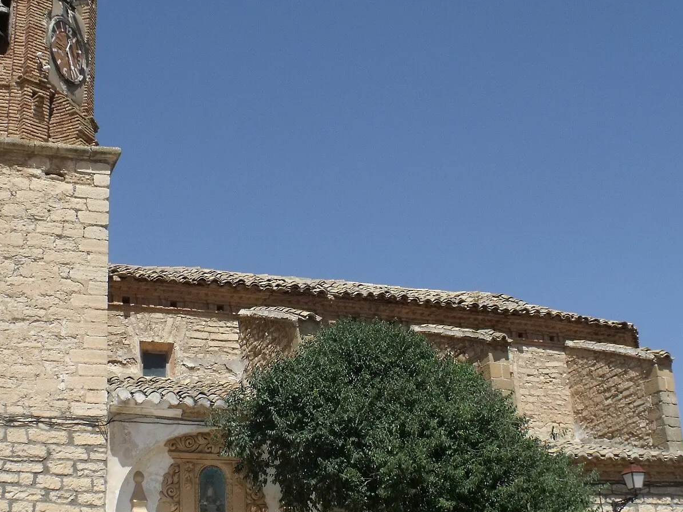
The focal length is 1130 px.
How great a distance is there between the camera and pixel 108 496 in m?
13.1

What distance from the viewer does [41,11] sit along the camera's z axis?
13.6m

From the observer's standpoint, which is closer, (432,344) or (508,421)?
(508,421)

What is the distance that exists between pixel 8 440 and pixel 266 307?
654 centimetres

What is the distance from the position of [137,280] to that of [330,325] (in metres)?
3.03

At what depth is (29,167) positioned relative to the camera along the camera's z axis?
12771 mm

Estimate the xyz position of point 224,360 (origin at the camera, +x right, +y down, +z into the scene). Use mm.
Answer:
(-1810, 1628, 17376)

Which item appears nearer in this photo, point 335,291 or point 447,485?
point 447,485

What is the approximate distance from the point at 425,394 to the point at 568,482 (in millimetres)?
2060

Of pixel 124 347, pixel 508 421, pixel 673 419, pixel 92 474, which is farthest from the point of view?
pixel 673 419

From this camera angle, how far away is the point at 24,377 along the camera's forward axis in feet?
39.1

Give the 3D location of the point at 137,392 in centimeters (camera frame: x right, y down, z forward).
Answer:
(-247, 166, 1348)

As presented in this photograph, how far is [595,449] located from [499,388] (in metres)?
1.93

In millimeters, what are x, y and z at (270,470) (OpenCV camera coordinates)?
(-900, 2739, 14262)

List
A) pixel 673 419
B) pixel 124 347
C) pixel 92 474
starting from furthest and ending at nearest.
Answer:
pixel 673 419 → pixel 124 347 → pixel 92 474

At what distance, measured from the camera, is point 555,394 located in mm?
20329

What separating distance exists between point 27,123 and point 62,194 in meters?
0.97

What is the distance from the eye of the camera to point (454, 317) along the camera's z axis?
774 inches

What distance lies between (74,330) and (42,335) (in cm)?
35

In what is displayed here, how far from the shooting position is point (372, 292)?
18716mm

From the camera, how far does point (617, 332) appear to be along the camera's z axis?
21526mm

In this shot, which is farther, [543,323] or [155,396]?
[543,323]

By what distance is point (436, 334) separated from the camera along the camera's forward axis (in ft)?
61.5
